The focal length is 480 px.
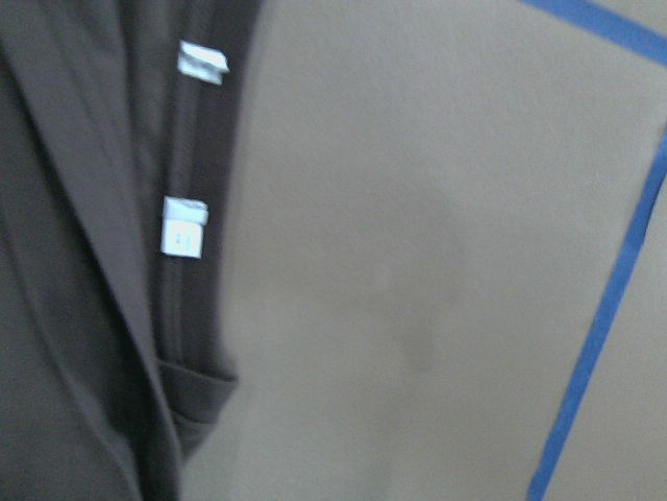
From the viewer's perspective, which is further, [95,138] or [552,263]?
[552,263]

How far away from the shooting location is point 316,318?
186mm

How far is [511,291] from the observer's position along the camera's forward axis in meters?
0.200

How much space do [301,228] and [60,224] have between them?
0.081 meters

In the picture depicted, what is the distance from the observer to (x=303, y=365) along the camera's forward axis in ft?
0.621

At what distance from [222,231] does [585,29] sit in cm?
15.7

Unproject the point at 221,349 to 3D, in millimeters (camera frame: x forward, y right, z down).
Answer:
(179, -42, 37)

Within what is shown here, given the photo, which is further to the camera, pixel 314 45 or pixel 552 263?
pixel 552 263

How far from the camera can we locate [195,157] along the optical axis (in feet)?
0.537

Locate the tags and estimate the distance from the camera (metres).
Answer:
[186,224], 0.166 metres

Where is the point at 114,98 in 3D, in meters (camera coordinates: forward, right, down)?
(0.156, -0.071, -0.049)

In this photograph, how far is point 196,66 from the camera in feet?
0.517

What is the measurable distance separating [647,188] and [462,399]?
11.9 centimetres

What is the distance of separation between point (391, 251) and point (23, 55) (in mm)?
138

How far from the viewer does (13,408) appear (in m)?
0.169

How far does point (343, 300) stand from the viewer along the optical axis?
0.187 metres

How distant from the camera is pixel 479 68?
7.06 inches

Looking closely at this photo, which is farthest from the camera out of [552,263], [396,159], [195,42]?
[552,263]
